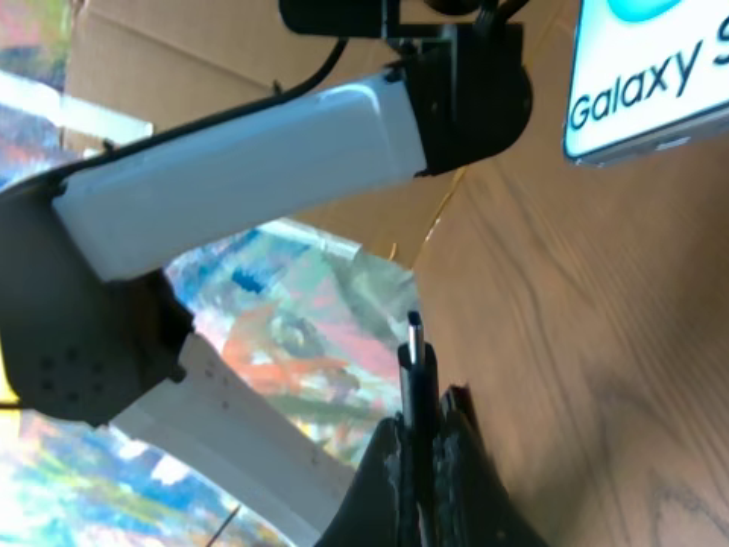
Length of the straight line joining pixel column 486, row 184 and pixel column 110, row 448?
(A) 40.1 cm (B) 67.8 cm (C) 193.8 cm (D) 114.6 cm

D

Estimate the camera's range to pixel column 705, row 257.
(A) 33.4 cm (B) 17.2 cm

A

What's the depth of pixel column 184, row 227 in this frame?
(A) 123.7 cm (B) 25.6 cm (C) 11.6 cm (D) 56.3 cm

B

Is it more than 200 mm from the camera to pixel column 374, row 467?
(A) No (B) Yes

A

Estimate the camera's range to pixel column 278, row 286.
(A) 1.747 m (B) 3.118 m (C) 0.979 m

C

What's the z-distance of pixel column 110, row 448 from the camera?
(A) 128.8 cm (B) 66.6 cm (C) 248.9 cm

A

